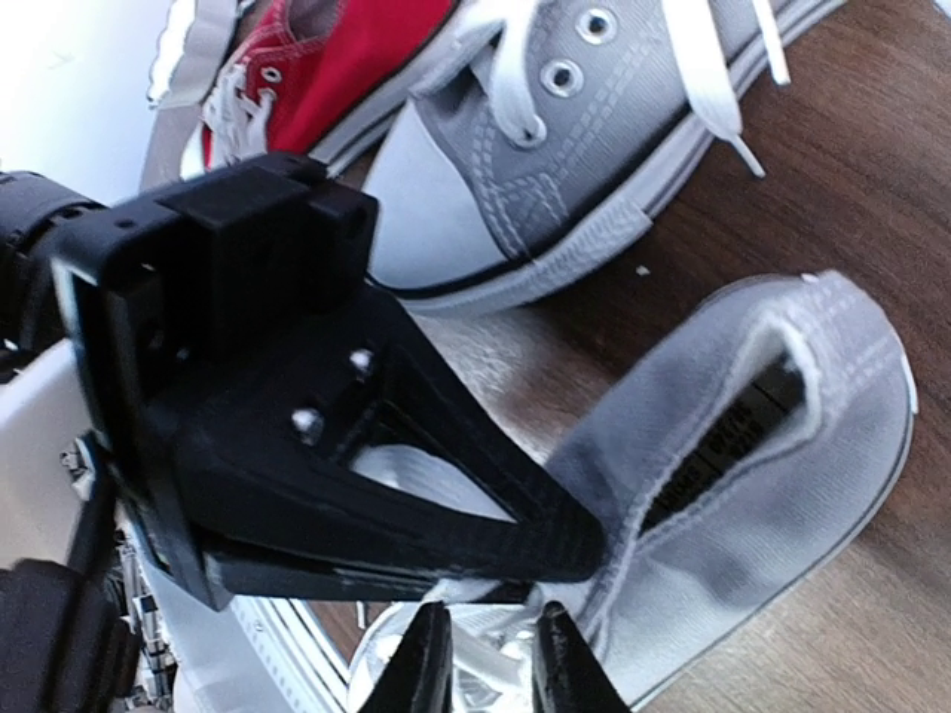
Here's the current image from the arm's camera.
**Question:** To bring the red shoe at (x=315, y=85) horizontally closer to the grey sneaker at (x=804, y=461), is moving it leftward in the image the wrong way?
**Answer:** yes

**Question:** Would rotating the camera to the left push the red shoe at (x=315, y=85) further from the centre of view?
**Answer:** no

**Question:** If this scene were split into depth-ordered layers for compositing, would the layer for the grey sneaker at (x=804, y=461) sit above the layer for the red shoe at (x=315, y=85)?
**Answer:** yes

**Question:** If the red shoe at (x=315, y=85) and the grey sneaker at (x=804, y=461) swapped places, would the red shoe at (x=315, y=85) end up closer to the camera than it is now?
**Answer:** yes

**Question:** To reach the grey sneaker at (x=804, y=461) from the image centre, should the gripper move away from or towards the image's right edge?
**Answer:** towards

